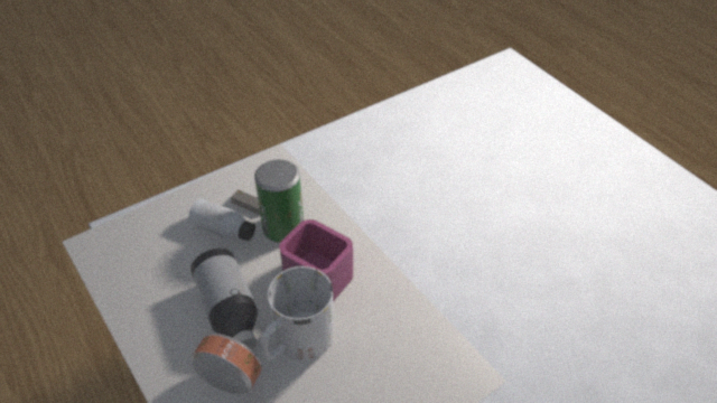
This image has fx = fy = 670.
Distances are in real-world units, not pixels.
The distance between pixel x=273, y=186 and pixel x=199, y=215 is 15 cm.
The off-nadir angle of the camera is 44°.
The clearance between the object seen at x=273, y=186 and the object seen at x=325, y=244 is 3 cm.
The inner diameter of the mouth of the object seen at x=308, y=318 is 8 cm.
